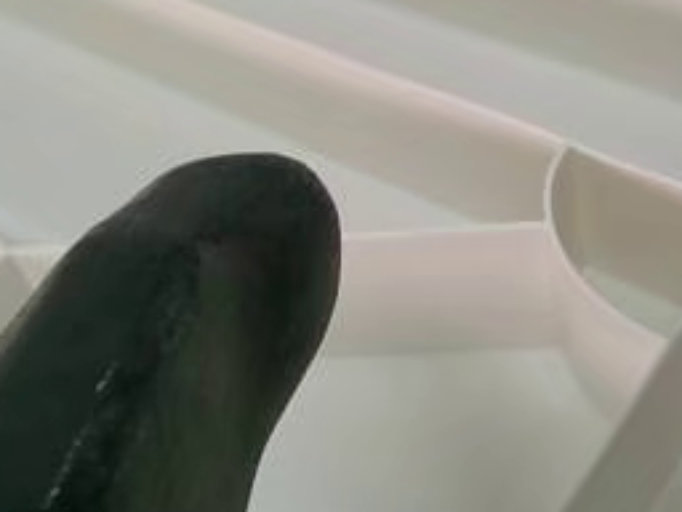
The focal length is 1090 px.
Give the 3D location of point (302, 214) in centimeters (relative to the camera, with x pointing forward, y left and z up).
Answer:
(9.8, 0.3, 0.4)

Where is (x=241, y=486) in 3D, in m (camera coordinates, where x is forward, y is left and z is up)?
(0.086, 0.007, -0.017)

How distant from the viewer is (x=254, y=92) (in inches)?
9.68

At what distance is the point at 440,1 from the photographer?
25.0cm

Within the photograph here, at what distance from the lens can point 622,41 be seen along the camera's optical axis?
0.728ft

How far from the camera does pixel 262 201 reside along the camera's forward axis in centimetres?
9.3

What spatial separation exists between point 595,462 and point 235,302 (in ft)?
0.274

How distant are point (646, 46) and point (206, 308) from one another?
0.167 meters

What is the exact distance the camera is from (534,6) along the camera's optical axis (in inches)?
9.25

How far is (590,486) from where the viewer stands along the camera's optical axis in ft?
0.488

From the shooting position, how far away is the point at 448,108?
211 millimetres

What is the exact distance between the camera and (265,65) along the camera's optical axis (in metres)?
0.243

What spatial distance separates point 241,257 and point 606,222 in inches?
4.44

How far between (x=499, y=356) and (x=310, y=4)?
0.119m

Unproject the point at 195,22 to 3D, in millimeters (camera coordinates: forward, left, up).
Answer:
(258, 34, 55)

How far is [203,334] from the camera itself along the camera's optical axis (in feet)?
0.245

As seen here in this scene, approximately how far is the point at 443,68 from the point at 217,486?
0.577ft
